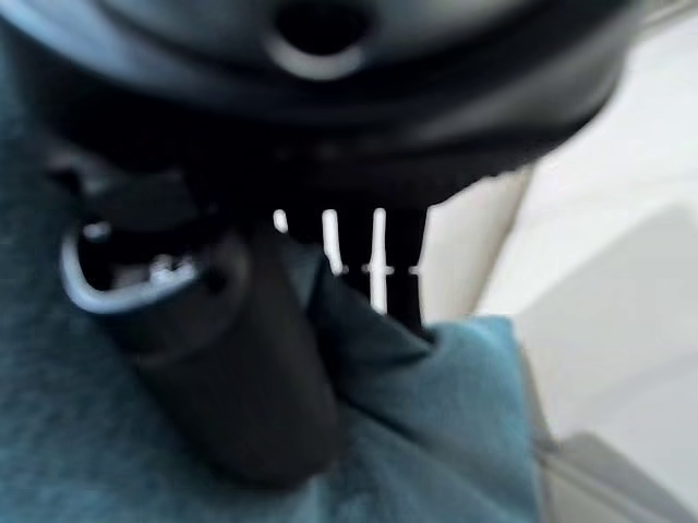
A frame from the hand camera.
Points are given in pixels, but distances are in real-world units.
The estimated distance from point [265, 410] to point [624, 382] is 0.220 m.
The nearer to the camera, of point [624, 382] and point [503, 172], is point [503, 172].
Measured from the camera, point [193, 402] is 0.060 m away.
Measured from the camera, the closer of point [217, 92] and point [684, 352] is point [217, 92].
